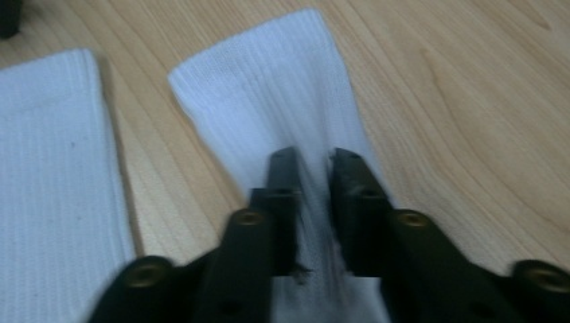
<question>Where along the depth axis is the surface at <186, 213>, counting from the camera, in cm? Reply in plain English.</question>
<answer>11.0 centimetres.</answer>
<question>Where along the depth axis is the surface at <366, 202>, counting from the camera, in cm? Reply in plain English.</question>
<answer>7.2 centimetres.</answer>
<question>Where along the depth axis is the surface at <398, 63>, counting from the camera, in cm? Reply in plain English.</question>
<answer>13.0 centimetres.</answer>
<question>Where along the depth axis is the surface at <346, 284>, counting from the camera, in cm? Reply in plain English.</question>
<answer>8.7 centimetres.</answer>
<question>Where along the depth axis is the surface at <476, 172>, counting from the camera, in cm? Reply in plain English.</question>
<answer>11.7 centimetres.</answer>
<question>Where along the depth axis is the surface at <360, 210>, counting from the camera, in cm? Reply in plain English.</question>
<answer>7.3 centimetres.</answer>
